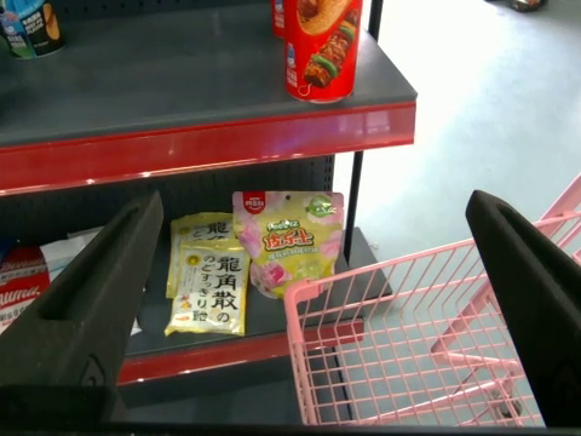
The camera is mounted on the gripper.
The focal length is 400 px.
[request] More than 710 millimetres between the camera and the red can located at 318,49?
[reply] No.
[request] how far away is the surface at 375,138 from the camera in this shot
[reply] Its depth is about 380 millimetres.
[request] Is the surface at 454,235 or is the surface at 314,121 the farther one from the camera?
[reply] The surface at 454,235 is the more distant one.
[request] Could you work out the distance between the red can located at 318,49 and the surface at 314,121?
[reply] Roughly 62 millimetres in a straight line.
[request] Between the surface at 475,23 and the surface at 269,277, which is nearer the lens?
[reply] The surface at 269,277 sits closer.
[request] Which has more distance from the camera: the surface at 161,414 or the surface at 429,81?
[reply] That's the surface at 429,81.
